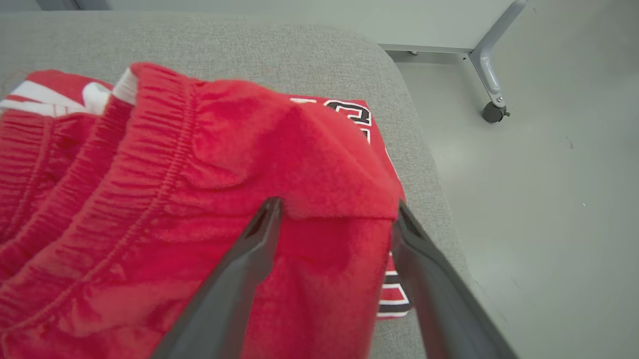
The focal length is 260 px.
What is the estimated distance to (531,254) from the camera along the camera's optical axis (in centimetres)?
60.2

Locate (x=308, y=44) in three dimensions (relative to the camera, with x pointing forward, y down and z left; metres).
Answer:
(0.229, -0.120, 0.009)

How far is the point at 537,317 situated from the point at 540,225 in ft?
0.76

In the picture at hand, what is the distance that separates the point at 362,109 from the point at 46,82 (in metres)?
0.17

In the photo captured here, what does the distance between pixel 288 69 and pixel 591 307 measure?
85.4cm

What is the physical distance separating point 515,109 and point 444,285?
962mm

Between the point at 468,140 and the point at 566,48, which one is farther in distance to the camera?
the point at 566,48

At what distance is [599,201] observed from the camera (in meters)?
0.69

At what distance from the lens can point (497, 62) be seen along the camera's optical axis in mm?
844

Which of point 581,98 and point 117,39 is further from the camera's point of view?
point 581,98

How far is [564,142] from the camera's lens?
2.458 ft

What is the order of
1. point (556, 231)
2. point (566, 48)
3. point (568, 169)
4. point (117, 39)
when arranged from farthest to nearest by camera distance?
point (566, 48)
point (568, 169)
point (556, 231)
point (117, 39)

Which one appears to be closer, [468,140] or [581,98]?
[468,140]

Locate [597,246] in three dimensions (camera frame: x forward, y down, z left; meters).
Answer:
(0.641, 0.178, -0.736)

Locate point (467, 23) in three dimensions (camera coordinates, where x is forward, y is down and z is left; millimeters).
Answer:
(651, -403, -381)

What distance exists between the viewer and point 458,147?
714 millimetres

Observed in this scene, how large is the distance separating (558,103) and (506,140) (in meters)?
0.26

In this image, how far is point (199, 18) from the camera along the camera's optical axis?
0.21 metres

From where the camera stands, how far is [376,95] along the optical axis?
225 millimetres

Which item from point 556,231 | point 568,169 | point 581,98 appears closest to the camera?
point 556,231

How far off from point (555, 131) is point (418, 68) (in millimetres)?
469

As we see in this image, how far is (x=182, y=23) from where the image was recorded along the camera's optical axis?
0.20 m

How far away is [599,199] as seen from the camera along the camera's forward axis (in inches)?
27.39
